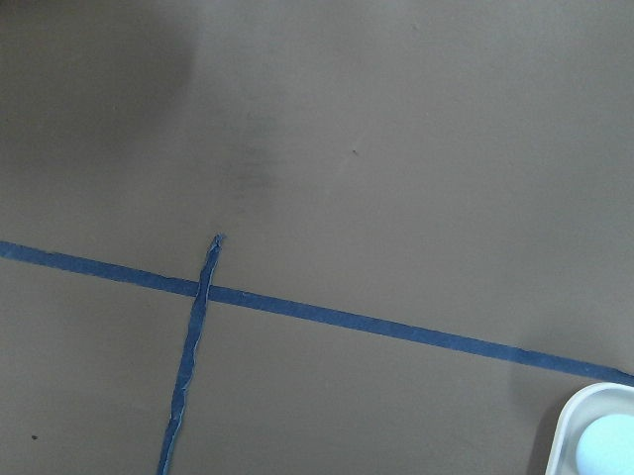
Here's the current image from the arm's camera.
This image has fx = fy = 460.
How far from the camera would you say pixel (158, 138) is? ~29.5 centimeters
What's the camera's distance to pixel (392, 105)? ~30.3 centimeters
is pixel (228, 356) further away than 50 centimeters from cam
Reply YES or NO. NO
Tell me the distance between the camera and pixel (169, 130). ~29.6 centimeters
distance from camera to pixel (425, 198)? ~30.5 centimeters
Say the depth of pixel (445, 237). ~30.6 centimeters
Looking at this photo, what's the depth of pixel (618, 371)? ~31.3 centimeters
